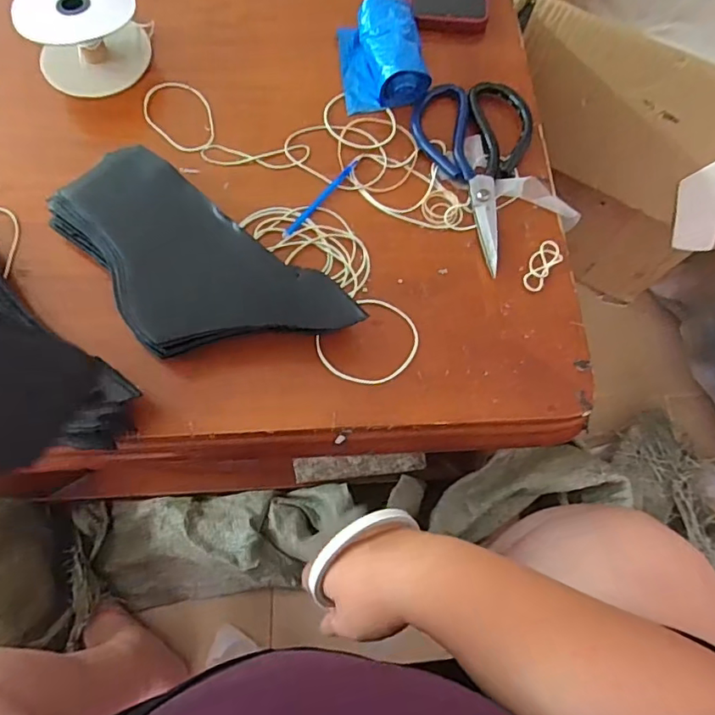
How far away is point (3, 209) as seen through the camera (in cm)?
45.0

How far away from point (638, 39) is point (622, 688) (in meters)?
0.561

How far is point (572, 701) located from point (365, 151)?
42.4 cm

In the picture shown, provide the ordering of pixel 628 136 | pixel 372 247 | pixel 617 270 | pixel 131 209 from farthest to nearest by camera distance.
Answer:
pixel 617 270, pixel 628 136, pixel 372 247, pixel 131 209

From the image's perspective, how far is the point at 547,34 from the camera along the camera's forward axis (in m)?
0.564

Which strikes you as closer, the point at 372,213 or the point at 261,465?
the point at 372,213

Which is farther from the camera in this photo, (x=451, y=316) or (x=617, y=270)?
(x=617, y=270)

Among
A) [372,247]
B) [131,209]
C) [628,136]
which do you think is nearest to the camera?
[131,209]

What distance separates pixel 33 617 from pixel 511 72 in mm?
780

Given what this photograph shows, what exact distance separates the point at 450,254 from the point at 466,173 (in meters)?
0.077

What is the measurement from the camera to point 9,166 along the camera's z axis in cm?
47.1

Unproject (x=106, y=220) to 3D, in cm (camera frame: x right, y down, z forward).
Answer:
(-18.6, -10.2, 39.7)

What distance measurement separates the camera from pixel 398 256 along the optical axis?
446 millimetres

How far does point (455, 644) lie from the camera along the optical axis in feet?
1.050

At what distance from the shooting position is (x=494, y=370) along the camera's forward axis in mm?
417

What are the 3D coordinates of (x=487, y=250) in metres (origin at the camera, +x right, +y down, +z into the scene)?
(0.107, -0.088, 0.444)

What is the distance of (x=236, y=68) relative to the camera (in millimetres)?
515

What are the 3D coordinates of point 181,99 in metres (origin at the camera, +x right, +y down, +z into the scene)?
(-0.164, -0.242, 0.500)

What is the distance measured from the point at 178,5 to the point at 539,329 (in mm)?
478

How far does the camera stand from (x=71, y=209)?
407mm

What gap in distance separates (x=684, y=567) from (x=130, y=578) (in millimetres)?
646

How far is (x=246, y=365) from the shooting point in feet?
1.362

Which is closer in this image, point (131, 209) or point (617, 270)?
point (131, 209)
